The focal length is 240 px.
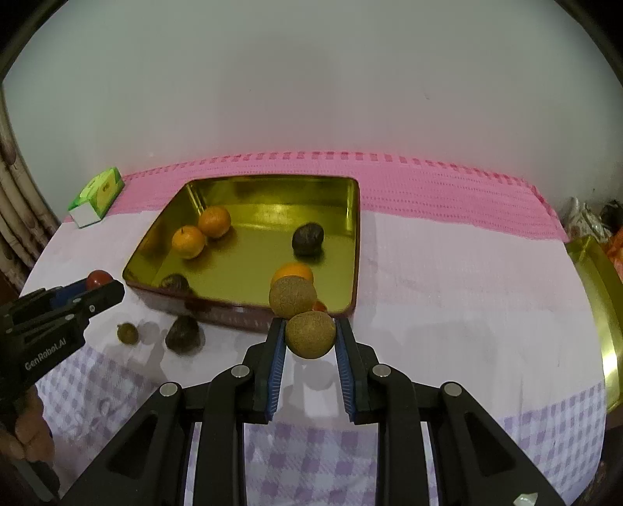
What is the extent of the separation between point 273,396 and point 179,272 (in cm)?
23.5

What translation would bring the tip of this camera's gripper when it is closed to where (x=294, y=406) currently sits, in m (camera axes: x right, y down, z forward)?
(-0.012, 0.076, 0.037)

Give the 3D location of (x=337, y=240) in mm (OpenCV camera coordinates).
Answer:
(31, -28, 272)

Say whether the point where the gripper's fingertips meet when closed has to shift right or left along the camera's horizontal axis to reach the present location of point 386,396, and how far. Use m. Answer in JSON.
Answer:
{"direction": "right", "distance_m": 0.024}

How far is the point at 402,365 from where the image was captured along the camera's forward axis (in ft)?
0.590

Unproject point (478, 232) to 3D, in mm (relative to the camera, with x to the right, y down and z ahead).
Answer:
(228, -43, 265)

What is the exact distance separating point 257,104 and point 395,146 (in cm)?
25.2

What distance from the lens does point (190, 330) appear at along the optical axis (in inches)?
7.34

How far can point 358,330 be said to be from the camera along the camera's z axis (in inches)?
8.02

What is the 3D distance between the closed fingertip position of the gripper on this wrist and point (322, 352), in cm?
2.3

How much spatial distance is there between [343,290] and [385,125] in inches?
11.65

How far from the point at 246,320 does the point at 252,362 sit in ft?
0.358

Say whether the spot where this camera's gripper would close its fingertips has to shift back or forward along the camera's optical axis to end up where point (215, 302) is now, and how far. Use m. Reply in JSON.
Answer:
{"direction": "forward", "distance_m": 0.045}

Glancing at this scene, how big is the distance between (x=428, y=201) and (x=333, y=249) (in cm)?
16.9

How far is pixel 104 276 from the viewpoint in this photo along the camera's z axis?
141mm

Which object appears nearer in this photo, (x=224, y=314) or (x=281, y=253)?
(x=224, y=314)

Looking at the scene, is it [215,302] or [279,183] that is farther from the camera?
[279,183]

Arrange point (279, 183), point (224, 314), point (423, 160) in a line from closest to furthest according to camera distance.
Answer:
point (224, 314), point (279, 183), point (423, 160)

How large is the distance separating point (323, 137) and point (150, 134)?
38.1 centimetres

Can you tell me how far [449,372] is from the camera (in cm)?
16.9

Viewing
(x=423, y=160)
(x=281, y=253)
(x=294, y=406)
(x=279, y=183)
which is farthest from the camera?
(x=423, y=160)

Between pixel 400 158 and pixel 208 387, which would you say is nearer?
pixel 208 387

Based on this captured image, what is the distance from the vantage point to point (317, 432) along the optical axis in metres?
0.152

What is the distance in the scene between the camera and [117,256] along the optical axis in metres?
0.288

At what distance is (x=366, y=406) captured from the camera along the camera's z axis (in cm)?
6.6

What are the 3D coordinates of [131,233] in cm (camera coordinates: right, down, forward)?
(-29.5, -5.1, 31.6)

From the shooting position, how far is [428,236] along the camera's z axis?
0.267 meters
